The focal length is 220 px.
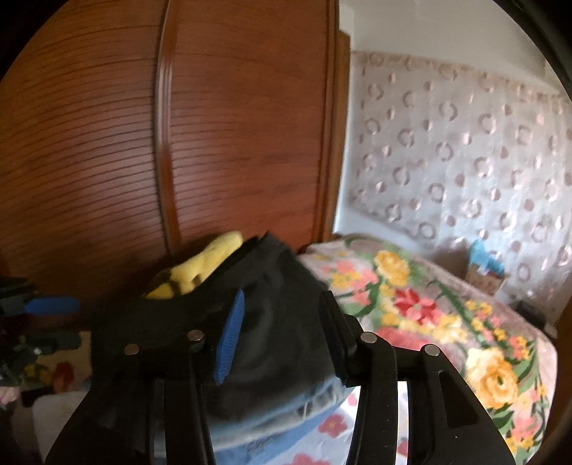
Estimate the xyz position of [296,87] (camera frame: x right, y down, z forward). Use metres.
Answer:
(0.063, -0.572, 0.705)

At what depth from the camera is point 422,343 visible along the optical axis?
0.553 m

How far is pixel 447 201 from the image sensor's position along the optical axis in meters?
1.273

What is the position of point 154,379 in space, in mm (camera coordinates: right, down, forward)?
(-44, 50, 56)

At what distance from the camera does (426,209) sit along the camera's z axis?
1433 mm

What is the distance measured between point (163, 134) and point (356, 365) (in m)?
0.643

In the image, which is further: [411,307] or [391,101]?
[391,101]

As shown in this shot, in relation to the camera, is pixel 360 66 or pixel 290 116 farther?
pixel 360 66

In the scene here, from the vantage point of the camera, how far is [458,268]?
4.256 feet

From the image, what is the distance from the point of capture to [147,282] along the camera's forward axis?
654 mm

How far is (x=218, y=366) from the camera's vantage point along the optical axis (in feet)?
0.219

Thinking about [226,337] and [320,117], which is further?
[320,117]

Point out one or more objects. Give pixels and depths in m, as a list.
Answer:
- flowery blanket [429, 304]: 0.732 m
- pants [279, 286]: 0.195 m

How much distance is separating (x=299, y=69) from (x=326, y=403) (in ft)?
3.120

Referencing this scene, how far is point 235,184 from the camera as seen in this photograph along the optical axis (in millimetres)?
717

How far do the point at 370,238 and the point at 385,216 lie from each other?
30.64 inches

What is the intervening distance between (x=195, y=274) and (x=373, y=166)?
1.695m

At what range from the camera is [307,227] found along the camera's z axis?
1.076 m
